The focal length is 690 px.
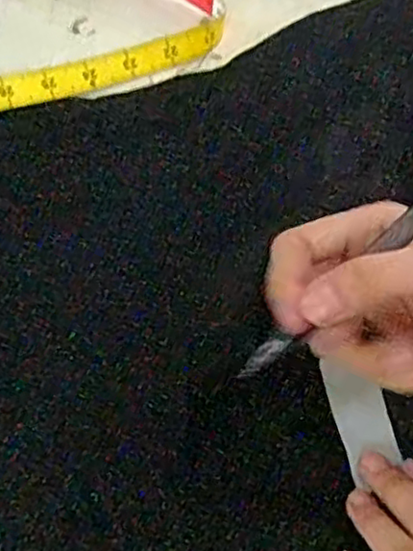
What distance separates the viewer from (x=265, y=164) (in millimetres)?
428

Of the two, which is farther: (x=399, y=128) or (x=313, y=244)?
(x=399, y=128)

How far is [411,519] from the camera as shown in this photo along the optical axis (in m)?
0.26

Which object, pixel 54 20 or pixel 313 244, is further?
pixel 54 20

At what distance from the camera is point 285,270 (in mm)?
273

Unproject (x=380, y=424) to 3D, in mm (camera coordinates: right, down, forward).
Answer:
(79, 67, 310)

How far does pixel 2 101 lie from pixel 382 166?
0.718 feet

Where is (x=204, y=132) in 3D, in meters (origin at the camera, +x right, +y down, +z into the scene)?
(-0.001, -0.089, 0.430)

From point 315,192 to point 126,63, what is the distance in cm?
13.6

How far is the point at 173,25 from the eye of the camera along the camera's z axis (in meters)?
0.44

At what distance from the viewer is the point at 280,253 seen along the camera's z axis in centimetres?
27.7

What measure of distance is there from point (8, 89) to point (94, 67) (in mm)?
53

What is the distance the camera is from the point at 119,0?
1.454ft

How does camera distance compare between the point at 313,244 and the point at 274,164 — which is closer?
the point at 313,244

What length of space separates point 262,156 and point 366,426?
18.9 centimetres

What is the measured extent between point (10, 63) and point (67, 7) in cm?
5.8

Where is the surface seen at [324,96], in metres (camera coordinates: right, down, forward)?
(0.071, -0.107, 0.413)

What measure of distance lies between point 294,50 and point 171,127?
8.7 cm

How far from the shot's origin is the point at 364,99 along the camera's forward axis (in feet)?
1.34

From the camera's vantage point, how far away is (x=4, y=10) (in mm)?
440

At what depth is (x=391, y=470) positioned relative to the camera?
28.8 cm
